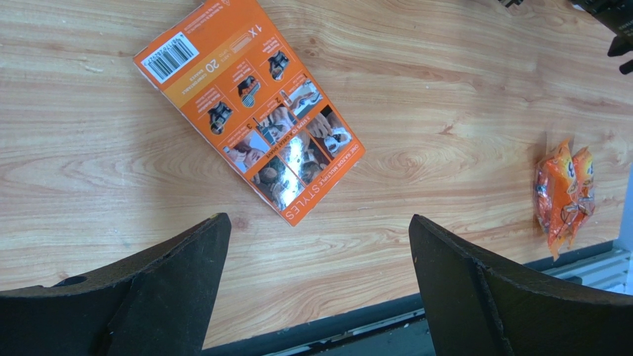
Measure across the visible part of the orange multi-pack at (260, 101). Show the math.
Physical size ≈ 17.3 cm
Edges: (183, 20), (337, 181)
Size in pixels = √((337 - 183)² + (181 - 20)²) = 223 px
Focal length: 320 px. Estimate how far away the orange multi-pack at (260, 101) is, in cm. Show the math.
Distance = focal length · physical size / size in pixels = 320 · 17.3 / 223 = 24.8 cm
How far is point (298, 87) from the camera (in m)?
0.264
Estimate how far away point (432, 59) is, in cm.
35.6
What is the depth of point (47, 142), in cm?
21.8
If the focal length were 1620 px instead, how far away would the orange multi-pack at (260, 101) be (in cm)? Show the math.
Distance = focal length · physical size / size in pixels = 1620 · 17.3 / 223 = 125.7 cm
